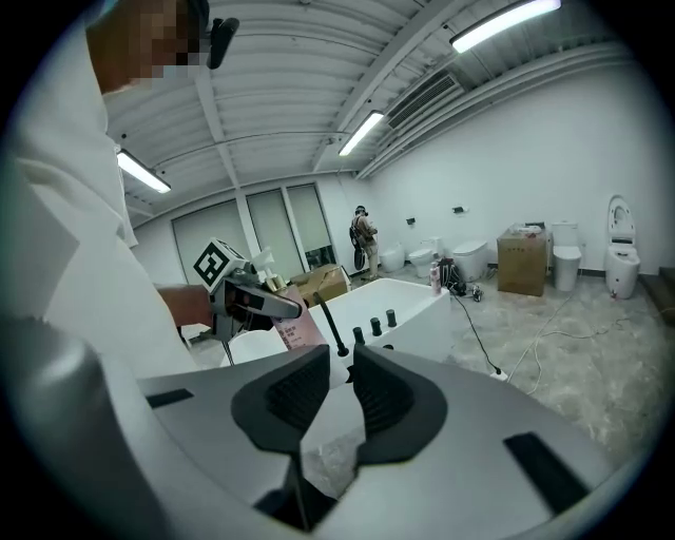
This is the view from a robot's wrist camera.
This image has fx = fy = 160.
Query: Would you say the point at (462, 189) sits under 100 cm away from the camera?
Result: No.
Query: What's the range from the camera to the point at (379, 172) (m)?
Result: ~3.680 m.
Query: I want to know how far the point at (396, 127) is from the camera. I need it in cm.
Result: ~202.6 cm.
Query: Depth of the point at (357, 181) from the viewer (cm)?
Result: ~394.7 cm.
